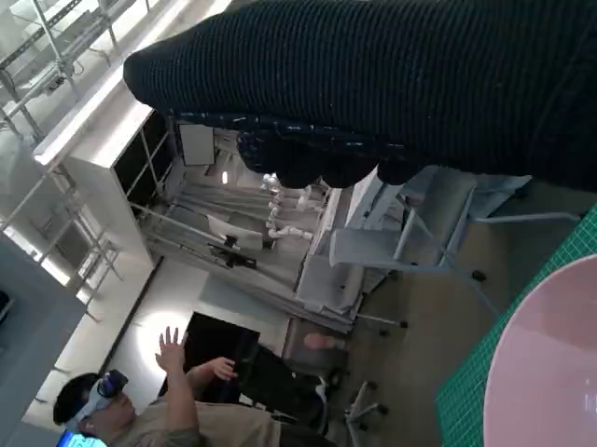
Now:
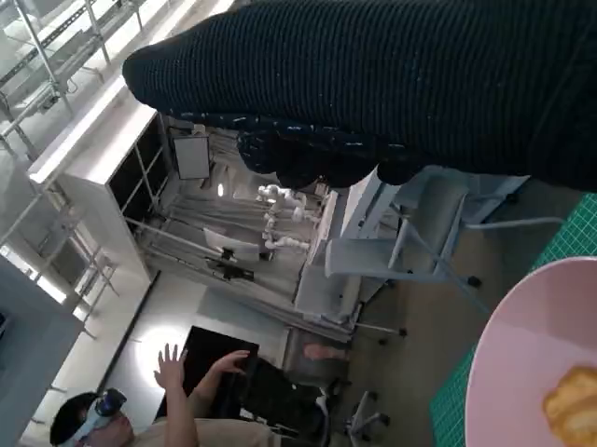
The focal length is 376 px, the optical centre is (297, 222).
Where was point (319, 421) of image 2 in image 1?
[318, 409]
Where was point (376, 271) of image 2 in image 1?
[380, 262]
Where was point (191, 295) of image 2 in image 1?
[194, 281]
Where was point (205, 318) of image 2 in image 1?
[207, 304]
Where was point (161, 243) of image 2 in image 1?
[165, 229]
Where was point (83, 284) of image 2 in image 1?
[86, 267]
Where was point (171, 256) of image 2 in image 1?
[174, 242]
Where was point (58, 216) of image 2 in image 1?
[62, 199]
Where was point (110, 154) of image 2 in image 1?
[115, 137]
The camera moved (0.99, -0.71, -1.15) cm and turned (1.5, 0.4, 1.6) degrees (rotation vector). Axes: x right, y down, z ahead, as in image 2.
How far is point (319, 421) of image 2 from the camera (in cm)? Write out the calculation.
Match in image 1: (318, 409)
Lens distortion: small
Without the rotation = (318, 409) rotated by (-1.5, -0.4, -1.6) degrees = (321, 421)
Disparity in x = 321 - 319 = 2 px, too small to triangulate
Depth by eye ≈ 250.7 cm
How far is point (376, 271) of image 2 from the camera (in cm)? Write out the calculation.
Match in image 1: (380, 262)
Lens distortion: small
Without the rotation = (380, 262) rotated by (-1.5, -0.4, -1.6) degrees = (379, 270)
Disparity in x = 379 - 376 = 3 px, too small to triangulate
Depth by eye ≈ 150.1 cm
